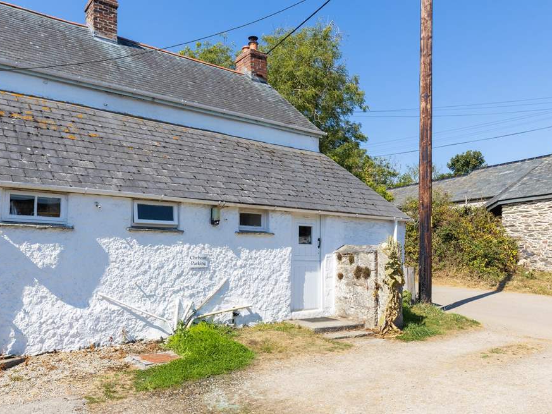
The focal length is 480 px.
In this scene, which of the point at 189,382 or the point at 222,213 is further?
the point at 222,213

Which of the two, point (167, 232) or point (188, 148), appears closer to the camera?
point (167, 232)

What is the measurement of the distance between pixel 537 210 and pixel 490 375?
1504 cm

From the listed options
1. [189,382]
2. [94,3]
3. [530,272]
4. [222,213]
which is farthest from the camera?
[530,272]

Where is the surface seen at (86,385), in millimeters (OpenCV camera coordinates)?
(-2416, 2271, 6123)

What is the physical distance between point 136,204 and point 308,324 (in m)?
4.24

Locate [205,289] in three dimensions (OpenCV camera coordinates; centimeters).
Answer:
(-135, 157, 912)

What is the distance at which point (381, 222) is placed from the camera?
40.1ft

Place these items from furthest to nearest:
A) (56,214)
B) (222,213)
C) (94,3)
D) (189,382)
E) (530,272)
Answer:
(530,272), (94,3), (222,213), (56,214), (189,382)

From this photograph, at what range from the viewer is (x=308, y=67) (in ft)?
83.4

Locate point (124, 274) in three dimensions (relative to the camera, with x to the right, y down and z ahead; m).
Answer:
(-2.59, 1.15, 8.18)

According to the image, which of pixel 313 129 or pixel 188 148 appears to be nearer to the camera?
pixel 188 148

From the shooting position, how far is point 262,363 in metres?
7.41

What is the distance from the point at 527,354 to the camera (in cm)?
835

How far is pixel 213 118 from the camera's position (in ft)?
41.7

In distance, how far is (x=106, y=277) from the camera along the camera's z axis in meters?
8.01

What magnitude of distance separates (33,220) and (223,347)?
3.56 metres

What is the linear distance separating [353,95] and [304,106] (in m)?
3.14

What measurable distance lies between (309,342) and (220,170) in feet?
13.3

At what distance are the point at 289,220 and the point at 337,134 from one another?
16806 millimetres

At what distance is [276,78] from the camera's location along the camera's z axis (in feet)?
86.1

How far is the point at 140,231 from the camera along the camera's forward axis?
8353mm

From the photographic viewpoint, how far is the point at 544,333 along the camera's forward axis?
10240mm
